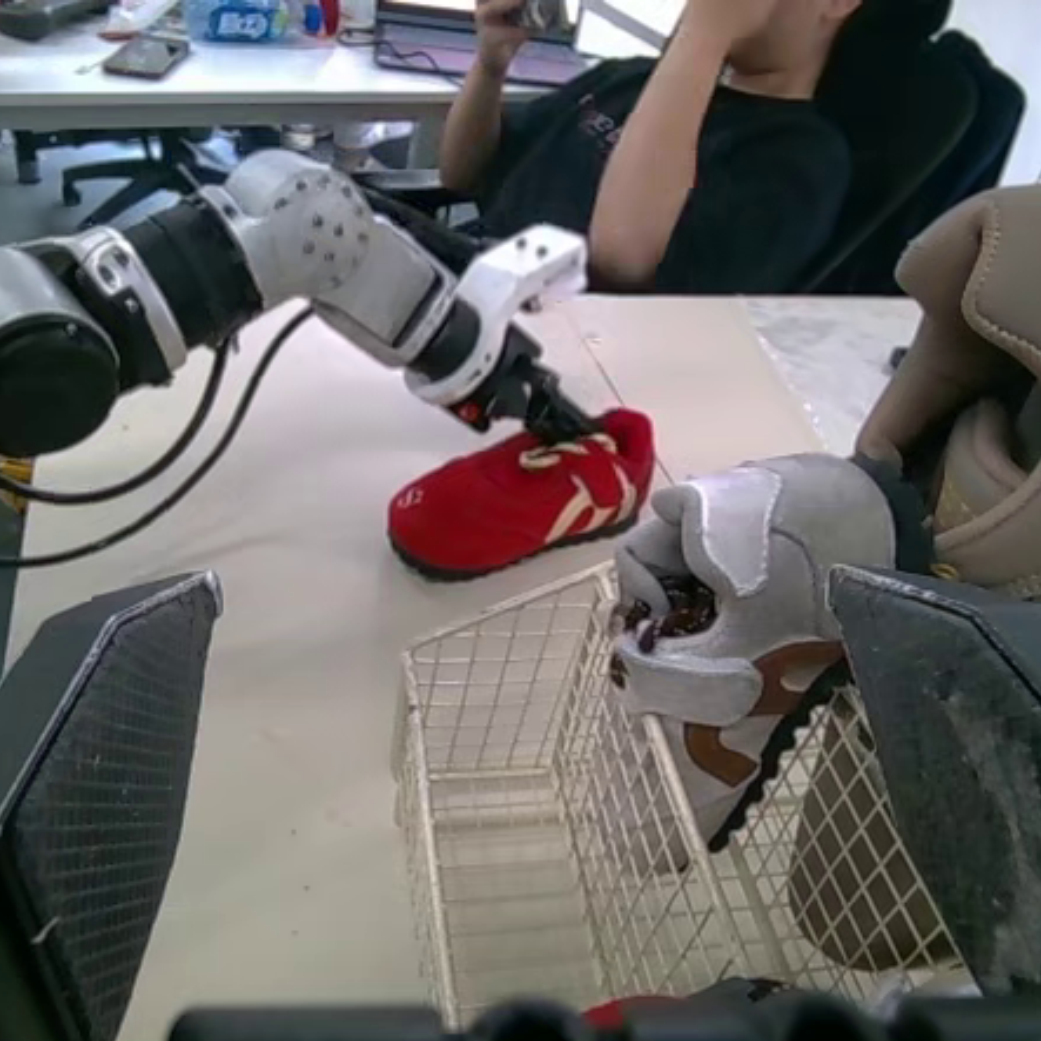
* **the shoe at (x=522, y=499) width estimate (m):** 0.064
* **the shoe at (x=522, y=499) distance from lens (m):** 0.492
